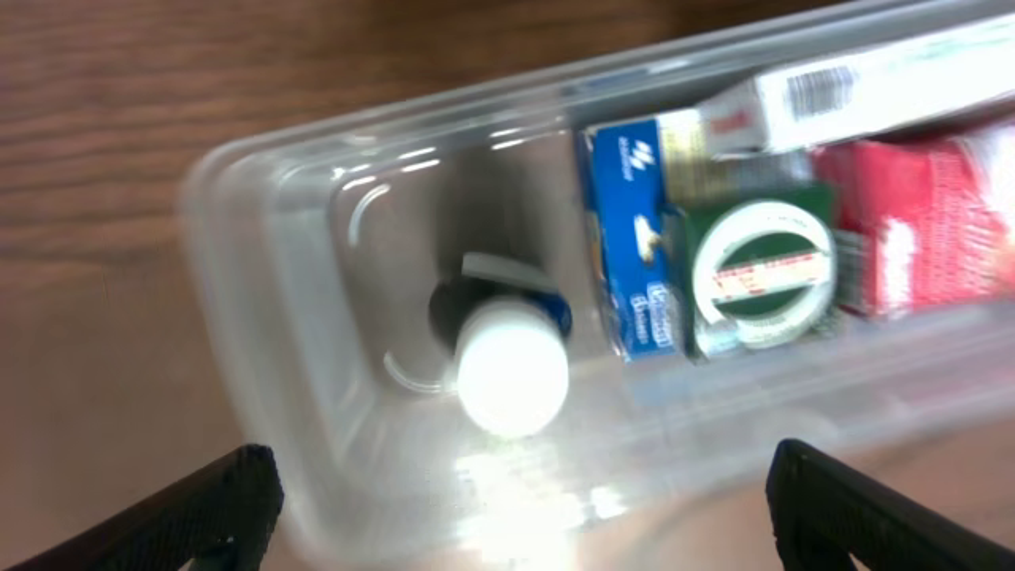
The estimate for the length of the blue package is 0.099 m.
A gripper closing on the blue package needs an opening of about 0.028 m.
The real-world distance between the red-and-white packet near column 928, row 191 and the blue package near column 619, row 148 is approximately 0.112 m.
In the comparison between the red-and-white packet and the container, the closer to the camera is the red-and-white packet.
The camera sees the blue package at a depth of 0.209 m.
